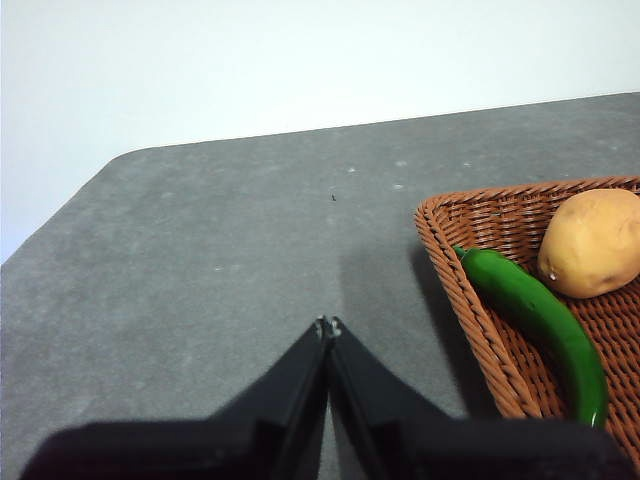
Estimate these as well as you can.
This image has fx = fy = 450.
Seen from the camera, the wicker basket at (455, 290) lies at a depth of 10.3 inches.
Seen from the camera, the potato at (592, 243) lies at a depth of 11.0 inches.
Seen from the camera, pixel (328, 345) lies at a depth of 4.4 inches.
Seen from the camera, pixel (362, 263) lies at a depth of 15.7 inches.
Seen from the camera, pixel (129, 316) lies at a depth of 14.4 inches.
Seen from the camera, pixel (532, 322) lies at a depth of 10.5 inches.
